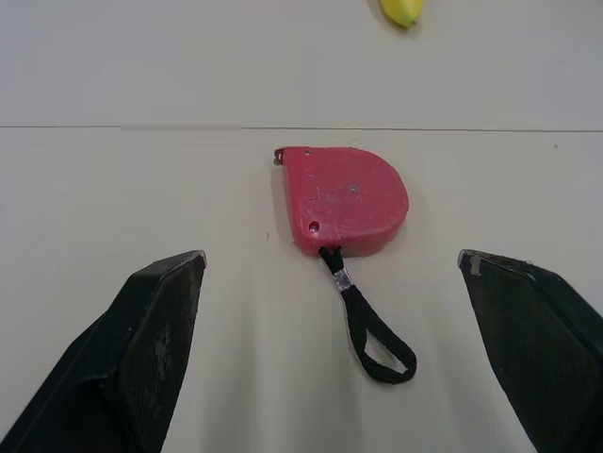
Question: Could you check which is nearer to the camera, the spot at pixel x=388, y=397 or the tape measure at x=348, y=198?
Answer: That would be the spot at pixel x=388, y=397.

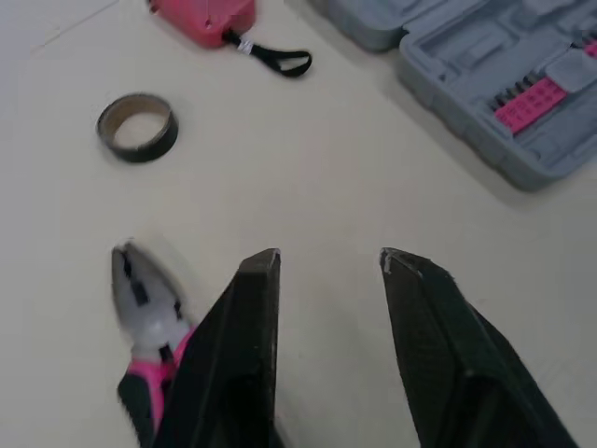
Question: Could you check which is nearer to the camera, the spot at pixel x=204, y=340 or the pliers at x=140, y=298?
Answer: That would be the spot at pixel x=204, y=340.

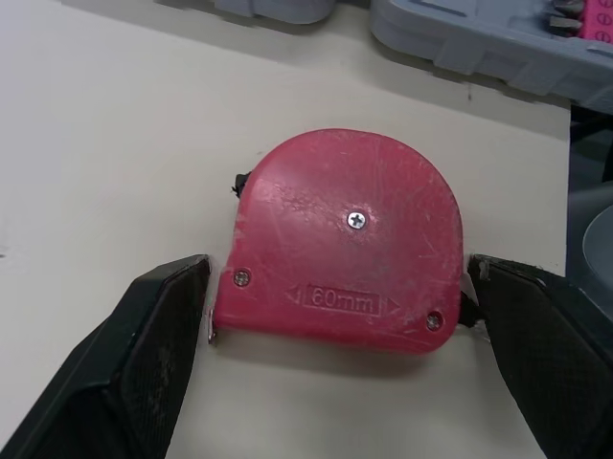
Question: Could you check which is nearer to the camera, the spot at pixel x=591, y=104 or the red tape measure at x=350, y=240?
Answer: That would be the red tape measure at x=350, y=240.

